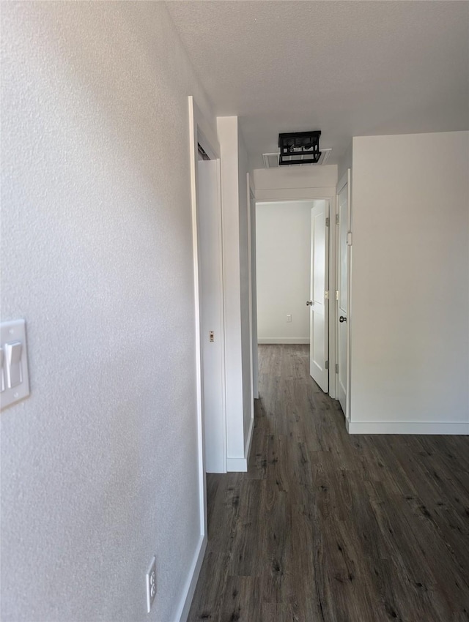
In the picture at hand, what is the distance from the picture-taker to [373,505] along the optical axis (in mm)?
2230

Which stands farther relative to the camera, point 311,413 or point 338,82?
point 311,413

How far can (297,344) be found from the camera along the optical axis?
21.9ft

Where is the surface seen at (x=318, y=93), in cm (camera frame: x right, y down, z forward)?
(47, -123, 212)

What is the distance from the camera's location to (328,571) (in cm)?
176

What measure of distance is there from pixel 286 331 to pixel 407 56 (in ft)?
16.9

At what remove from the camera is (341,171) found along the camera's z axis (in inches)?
139

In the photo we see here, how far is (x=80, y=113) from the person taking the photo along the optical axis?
0.78m

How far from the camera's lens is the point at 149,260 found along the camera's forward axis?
1187 millimetres

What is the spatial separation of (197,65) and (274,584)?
7.95ft

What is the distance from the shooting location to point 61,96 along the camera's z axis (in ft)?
2.35

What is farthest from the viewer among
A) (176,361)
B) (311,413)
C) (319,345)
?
(319,345)

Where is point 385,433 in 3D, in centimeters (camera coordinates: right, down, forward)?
(125, 102, 314)

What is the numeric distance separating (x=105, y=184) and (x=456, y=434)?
10.9 feet

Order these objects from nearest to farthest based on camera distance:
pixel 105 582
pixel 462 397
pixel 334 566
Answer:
pixel 105 582, pixel 334 566, pixel 462 397

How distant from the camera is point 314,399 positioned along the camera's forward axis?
13.0ft

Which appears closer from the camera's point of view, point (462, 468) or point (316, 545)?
point (316, 545)

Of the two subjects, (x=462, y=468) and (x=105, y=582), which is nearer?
(x=105, y=582)

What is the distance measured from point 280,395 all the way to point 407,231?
2121mm

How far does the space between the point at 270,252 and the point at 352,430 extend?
13.1 feet

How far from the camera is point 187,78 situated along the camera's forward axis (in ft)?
5.53

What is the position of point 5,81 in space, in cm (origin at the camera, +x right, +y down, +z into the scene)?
(-35, -35, 57)

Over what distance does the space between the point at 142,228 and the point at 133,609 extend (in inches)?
42.3
